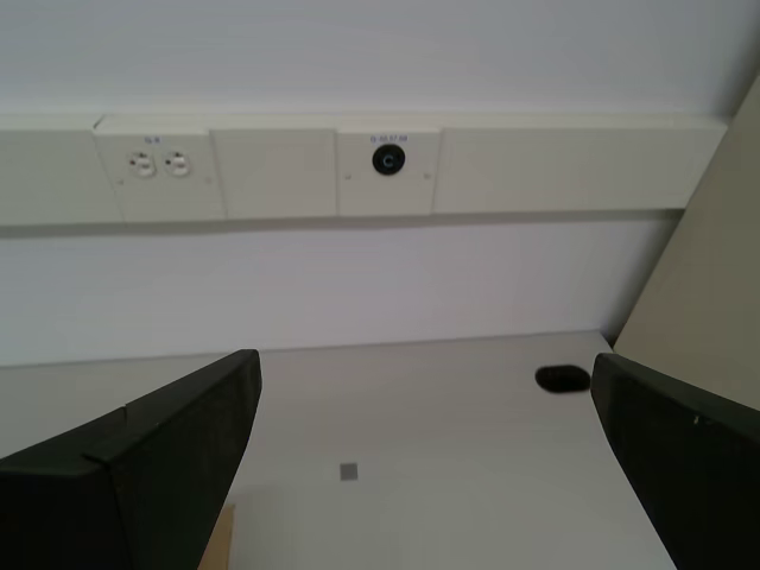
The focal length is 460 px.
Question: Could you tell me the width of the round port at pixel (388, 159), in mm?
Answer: I'd estimate 41 mm.

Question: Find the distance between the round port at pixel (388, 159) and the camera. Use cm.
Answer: 57.3 cm, roughly.

